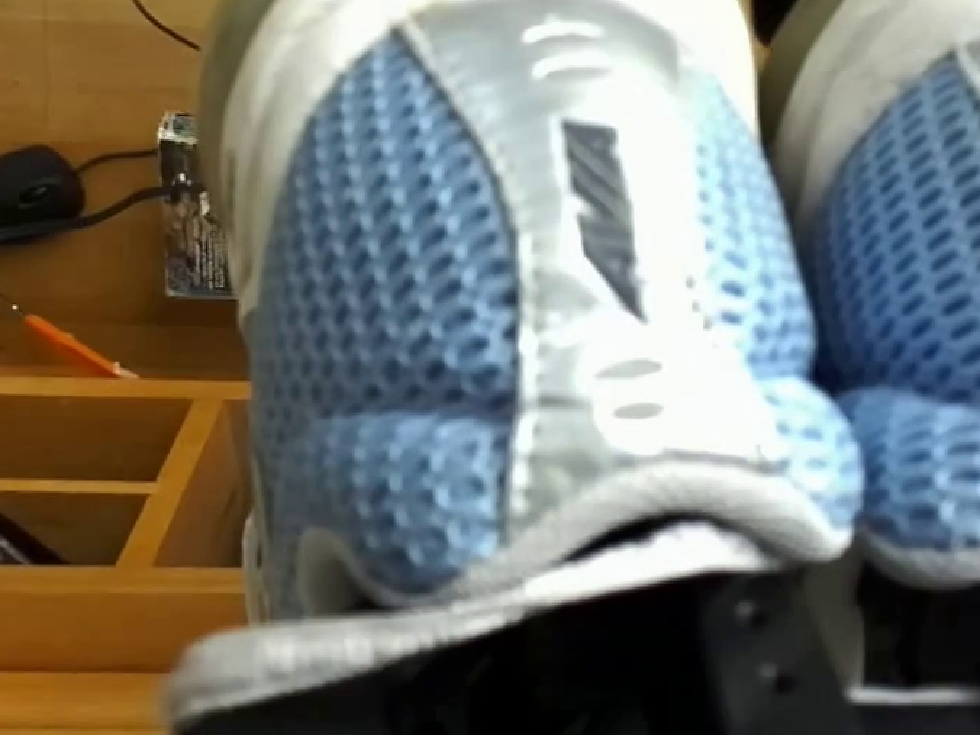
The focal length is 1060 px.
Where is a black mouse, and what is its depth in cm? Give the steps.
Pixel: (13, 190)
Opposite edges: (2, 156), (13, 226)
Size in the image = √((13 - 2)² + (226 - 156)²) = 71 px
True size ≈ 4.7 cm
Depth = focal length · true size / size in the image = 1060 · 4.7 / 71 = 70.2 cm
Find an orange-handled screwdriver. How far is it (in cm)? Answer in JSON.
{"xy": [58, 339], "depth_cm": 79.2}
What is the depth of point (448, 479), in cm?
9.0
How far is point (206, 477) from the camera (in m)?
0.586
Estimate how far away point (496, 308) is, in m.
0.094
